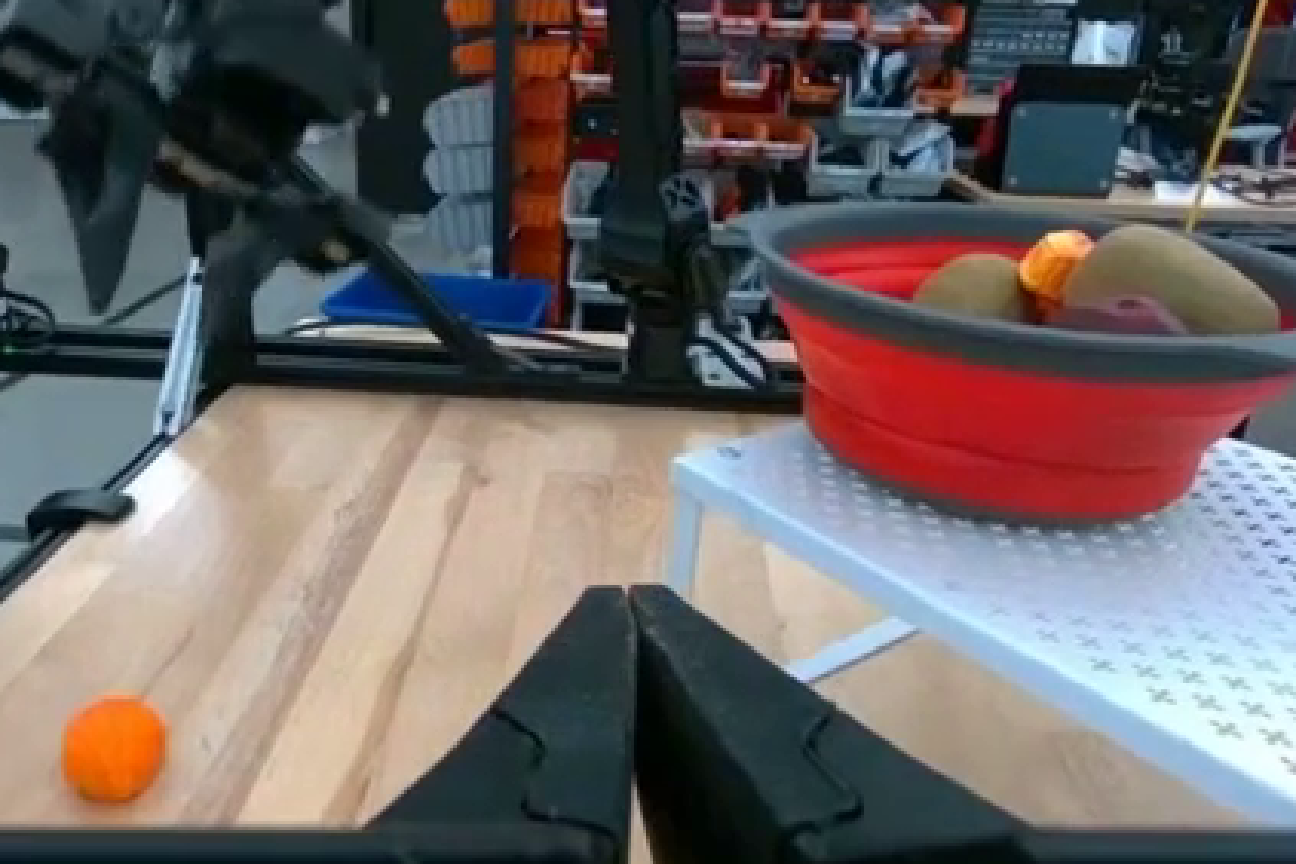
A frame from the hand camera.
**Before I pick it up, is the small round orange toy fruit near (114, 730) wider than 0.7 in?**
yes

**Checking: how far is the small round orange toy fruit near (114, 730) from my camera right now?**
roughly 15.9 in

